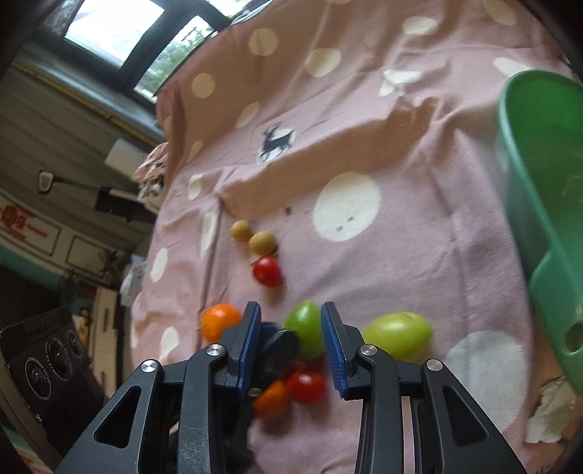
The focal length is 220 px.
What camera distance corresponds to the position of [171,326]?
0.981ft

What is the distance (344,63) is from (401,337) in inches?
14.97

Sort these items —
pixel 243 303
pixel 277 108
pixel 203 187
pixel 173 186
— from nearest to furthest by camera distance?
1. pixel 243 303
2. pixel 277 108
3. pixel 203 187
4. pixel 173 186

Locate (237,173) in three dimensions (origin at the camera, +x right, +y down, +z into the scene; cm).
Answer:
(-7.4, -10.7, 29.4)

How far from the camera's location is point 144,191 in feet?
2.007

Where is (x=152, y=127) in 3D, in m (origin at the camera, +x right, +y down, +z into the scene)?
(-0.717, -0.637, 0.875)

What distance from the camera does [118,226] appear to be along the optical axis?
1598mm

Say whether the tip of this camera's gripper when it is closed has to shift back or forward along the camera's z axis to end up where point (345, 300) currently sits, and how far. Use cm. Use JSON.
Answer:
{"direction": "forward", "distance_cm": 3.6}

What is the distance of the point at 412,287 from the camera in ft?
0.446

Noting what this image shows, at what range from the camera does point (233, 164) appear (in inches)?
13.91

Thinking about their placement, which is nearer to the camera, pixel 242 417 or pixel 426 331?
pixel 242 417

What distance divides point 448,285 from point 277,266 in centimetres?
14.2

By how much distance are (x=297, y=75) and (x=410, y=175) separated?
302mm

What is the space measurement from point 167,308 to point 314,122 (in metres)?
0.356

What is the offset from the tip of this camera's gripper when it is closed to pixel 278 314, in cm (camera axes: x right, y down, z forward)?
(-1.2, 2.2, 6.9)

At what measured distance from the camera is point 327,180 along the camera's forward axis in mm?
219

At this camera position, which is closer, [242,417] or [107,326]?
[242,417]

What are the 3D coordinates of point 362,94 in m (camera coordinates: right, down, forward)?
(0.094, -0.202, 0.231)

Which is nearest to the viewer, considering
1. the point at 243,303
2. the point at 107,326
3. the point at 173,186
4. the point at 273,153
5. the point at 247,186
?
the point at 243,303

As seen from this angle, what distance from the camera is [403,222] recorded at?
158mm

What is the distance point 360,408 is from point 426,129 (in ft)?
0.740

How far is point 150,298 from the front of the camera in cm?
37.0

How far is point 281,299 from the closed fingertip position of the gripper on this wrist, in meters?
0.076

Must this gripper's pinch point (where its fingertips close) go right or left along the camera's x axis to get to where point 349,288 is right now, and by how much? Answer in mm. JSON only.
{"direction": "right", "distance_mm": 44}

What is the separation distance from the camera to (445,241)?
126 mm

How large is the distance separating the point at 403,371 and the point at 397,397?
18 millimetres

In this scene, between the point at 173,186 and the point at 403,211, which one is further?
the point at 173,186
